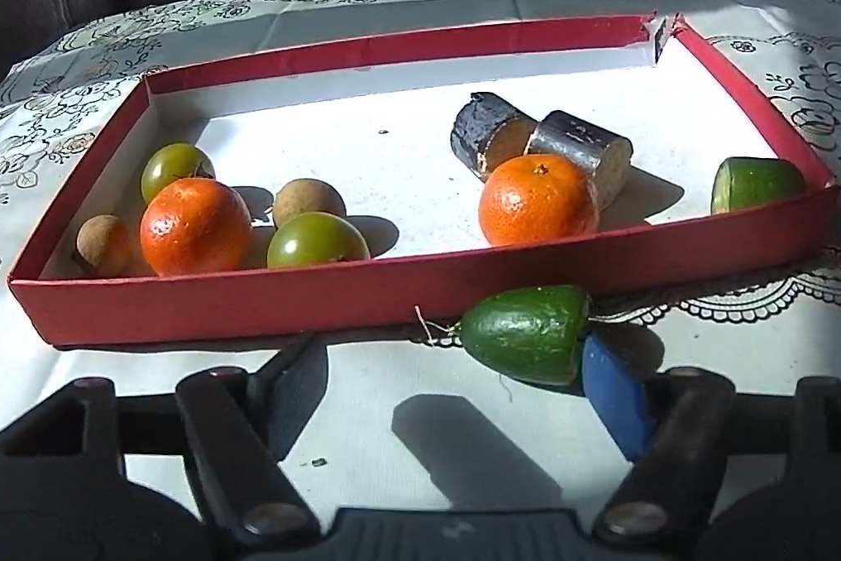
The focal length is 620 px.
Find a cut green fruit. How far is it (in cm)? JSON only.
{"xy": [525, 334], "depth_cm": 16.8}
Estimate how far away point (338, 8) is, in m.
0.492
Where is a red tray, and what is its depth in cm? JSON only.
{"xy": [75, 312], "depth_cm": 18.4}
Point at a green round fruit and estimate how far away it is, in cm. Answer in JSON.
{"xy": [314, 237], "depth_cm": 19.5}
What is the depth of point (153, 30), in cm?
51.8
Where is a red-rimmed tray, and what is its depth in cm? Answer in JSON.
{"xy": [695, 114], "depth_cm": 30.9}
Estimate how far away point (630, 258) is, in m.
0.191
